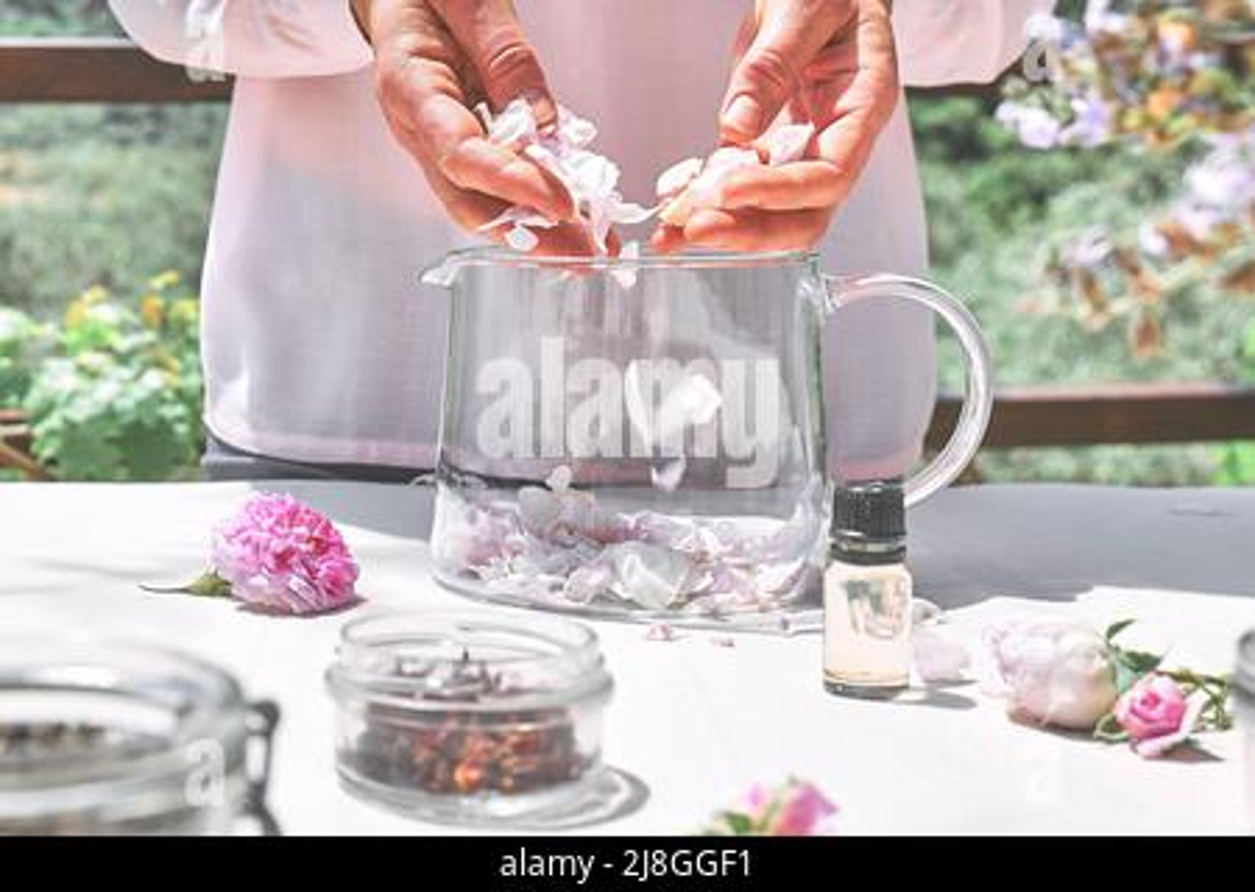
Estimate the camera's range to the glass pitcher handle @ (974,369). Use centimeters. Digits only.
119.8
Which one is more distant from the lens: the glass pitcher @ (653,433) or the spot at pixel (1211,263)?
glass pitcher @ (653,433)
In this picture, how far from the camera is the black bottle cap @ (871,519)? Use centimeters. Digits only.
105.8
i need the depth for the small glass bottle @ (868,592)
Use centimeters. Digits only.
106.3
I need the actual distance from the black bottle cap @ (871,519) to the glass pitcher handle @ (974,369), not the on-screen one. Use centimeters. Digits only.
15.5
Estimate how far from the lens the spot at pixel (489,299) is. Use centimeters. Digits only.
117.9
